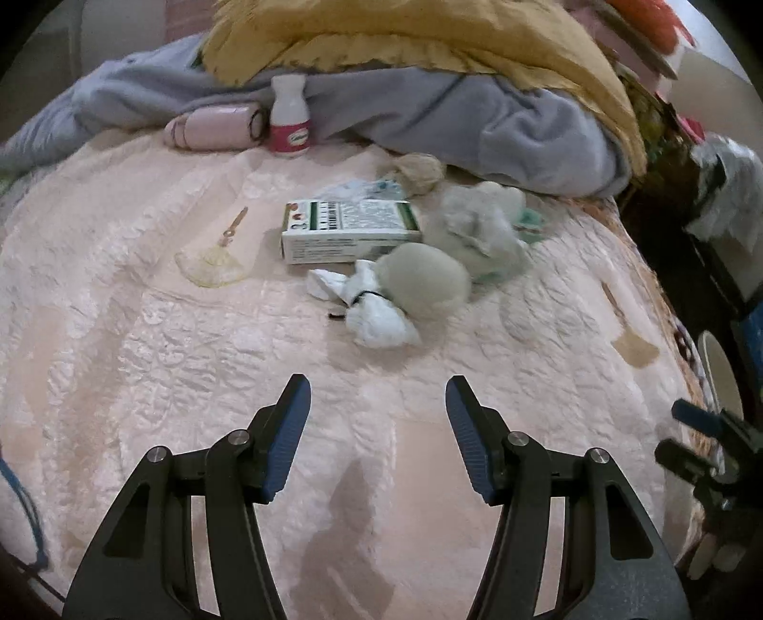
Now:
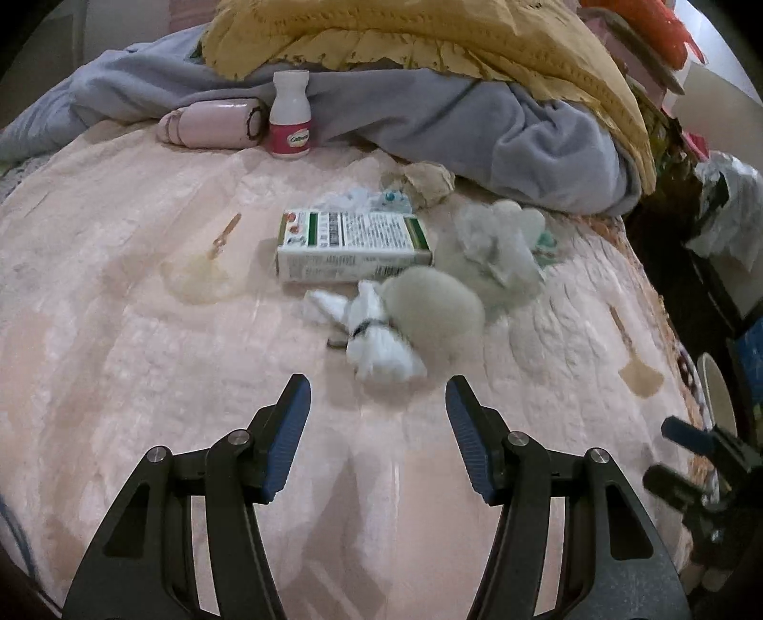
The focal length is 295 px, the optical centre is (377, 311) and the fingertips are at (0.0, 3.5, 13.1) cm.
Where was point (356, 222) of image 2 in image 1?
[353, 208]
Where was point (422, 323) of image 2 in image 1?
[414, 293]
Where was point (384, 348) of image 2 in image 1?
[380, 316]
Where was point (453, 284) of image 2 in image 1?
[442, 258]
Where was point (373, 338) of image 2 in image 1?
[369, 307]
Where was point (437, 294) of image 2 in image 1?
[427, 267]
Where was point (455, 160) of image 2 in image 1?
[445, 151]
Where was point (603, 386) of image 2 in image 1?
[596, 355]
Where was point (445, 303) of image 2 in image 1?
[435, 275]
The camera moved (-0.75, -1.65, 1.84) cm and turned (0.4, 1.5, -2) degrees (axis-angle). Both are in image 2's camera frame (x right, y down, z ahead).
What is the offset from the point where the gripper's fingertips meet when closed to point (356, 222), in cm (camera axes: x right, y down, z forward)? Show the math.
In image 1: (353, 208)
Lens distortion: too large to triangulate
Depth by eye ≈ 20.3 cm
Right of the camera ≈ -1.5 cm
Down from the camera ≈ -6.3 cm
Offset = (right, down, depth) - fingertips = (-1.5, -6.3, 20.3) - (0.0, 3.5, 13.1) = (-1.5, -9.8, 7.2) cm
Would closing now pinch that exact spot? no
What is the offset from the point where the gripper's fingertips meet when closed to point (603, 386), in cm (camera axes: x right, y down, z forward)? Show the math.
In image 1: (596, 355)
Lens distortion: too large to triangulate
Depth by eye ≈ 18.2 cm
Right of the camera ≈ 18.5 cm
Down from the camera ≈ 6.1 cm
Offset = (right, down, depth) - fingertips = (18.5, 6.1, 18.2) - (0.0, 3.5, 13.1) = (18.5, 2.6, 5.1) cm
Would closing now pinch that exact spot? no
